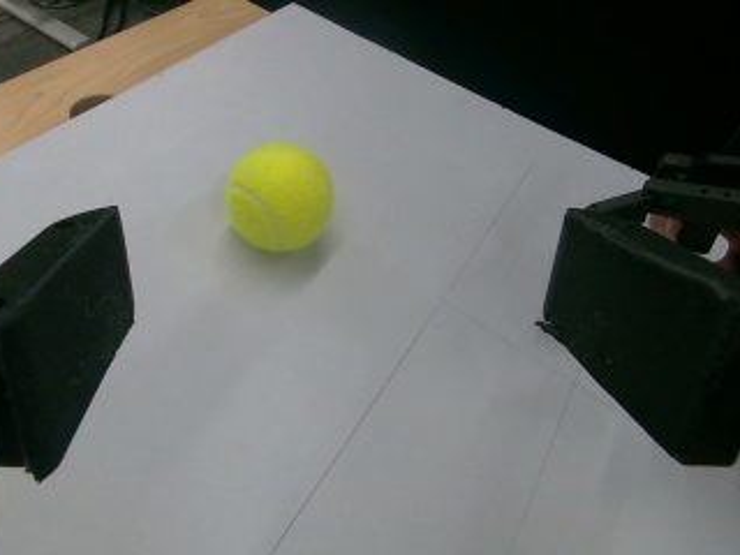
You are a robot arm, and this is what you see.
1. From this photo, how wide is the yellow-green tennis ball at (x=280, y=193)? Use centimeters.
Approximately 6.1 cm
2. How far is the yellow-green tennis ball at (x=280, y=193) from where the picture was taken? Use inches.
Approximately 11.2 in
